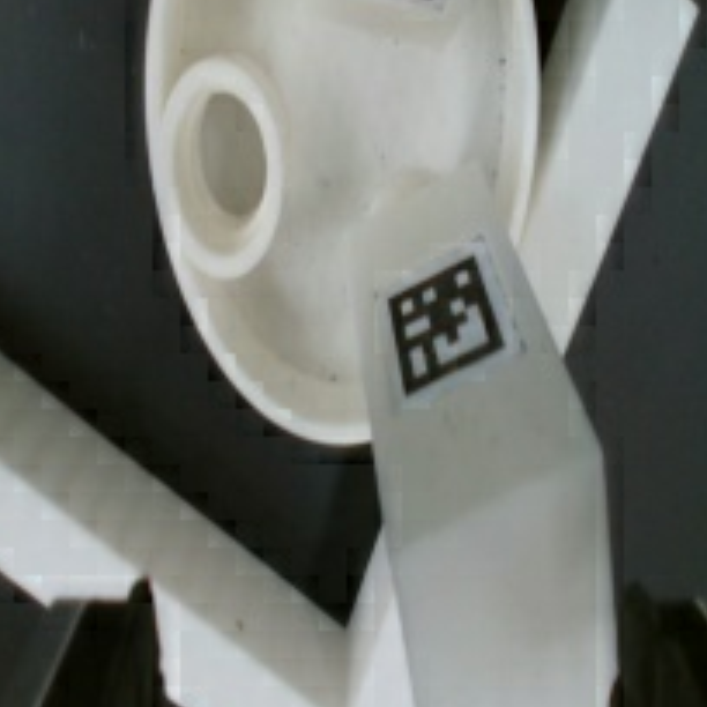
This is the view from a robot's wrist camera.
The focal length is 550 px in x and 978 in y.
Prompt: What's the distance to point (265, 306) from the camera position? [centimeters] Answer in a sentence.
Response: The estimated depth of point (265, 306) from the camera is 17.2 cm.

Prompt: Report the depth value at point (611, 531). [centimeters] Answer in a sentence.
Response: Measured from the camera, point (611, 531) is 20.0 cm away.

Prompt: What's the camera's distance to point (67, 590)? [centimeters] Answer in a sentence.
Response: From the lens, point (67, 590) is about 16.9 cm away.

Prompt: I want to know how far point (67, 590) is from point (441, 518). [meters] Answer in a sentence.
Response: The vector from point (67, 590) to point (441, 518) has a length of 0.132 m.

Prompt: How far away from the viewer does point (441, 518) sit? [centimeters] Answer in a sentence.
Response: Point (441, 518) is at a depth of 9.0 cm.

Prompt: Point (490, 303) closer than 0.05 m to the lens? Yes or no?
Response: No.

